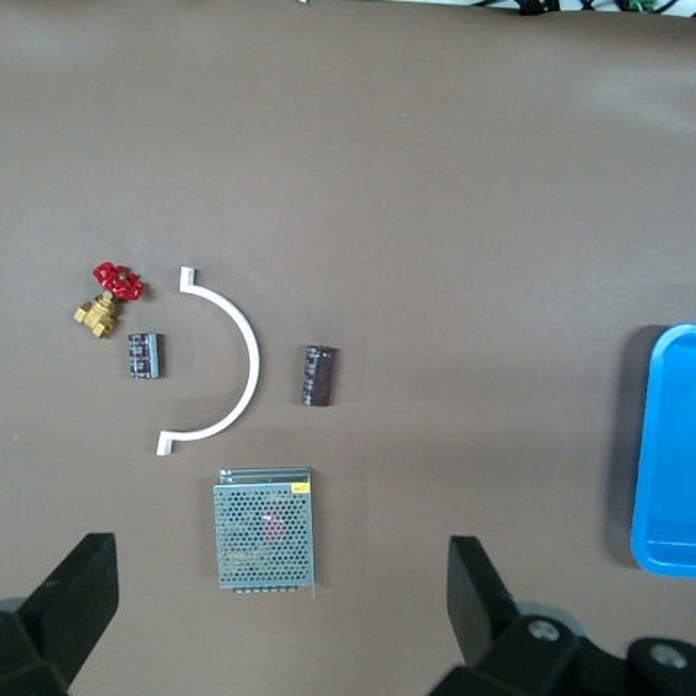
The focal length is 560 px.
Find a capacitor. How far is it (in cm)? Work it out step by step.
Pixel: (316, 377)
Edges: (315, 406), (322, 347)
Span in the image = √((322 − 315)² + (406 − 347)²) = 59 px
Actual span ≈ 6.1 cm
Depth = focal length × actual span / span in the image = 560 × 6.1 / 59 = 57.9 cm
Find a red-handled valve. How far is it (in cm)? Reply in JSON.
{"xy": [109, 299], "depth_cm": 57.4}
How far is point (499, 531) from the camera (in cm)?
61.1
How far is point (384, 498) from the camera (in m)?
0.61
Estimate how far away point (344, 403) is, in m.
0.60
